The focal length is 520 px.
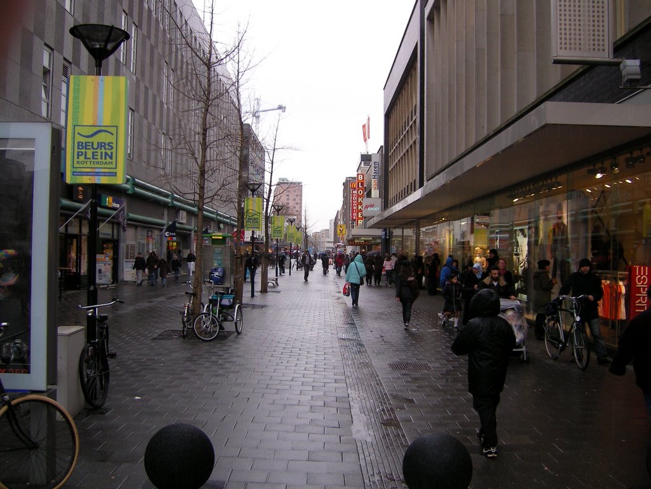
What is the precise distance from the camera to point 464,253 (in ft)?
64.5

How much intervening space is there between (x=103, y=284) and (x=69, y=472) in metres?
20.6

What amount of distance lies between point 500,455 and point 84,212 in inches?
795

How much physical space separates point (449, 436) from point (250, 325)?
9.39 meters

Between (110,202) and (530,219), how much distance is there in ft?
59.6

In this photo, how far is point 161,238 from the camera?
1297 inches

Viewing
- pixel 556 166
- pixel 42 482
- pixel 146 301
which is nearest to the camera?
pixel 42 482

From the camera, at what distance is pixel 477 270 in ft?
39.6

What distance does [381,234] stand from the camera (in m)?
47.5

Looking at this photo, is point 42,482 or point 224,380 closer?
point 42,482

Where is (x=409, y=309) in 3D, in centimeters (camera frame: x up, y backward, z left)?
(-152, -1220, -197)

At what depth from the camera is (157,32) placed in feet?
97.6

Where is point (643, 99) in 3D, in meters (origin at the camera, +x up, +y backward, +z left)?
(2.15, -7.68, -4.70)

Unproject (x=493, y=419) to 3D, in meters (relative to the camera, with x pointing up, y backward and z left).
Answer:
(-1.55, -4.60, -1.49)

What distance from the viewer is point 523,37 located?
13023mm

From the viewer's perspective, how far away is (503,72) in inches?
556

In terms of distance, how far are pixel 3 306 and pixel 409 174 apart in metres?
29.2

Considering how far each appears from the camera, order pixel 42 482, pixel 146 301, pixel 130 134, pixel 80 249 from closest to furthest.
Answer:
pixel 42 482, pixel 146 301, pixel 80 249, pixel 130 134

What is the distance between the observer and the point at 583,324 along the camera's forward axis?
853 centimetres

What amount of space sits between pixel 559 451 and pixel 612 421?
126 centimetres

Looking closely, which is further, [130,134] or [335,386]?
[130,134]

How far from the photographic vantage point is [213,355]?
28.6 feet

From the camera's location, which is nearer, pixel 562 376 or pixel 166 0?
pixel 562 376
